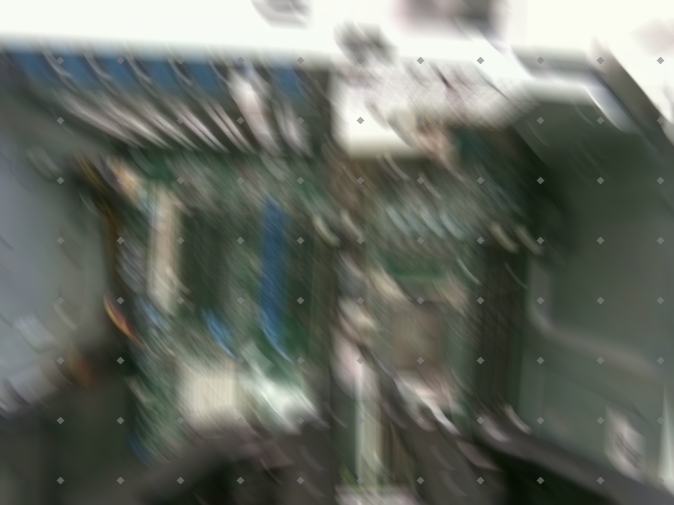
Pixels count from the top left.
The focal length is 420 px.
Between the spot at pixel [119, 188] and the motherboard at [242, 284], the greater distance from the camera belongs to the motherboard at [242, 284].
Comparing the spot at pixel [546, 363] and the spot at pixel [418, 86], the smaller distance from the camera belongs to the spot at pixel [418, 86].
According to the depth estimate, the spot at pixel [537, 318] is 32.8 cm from the camera.
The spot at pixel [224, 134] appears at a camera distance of 28.0 cm.
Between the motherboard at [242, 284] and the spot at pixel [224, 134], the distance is 11.3 cm.
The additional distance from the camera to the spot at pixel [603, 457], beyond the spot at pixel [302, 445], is 15.1 cm.
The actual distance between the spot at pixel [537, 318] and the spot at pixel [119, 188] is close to 32.3 cm.
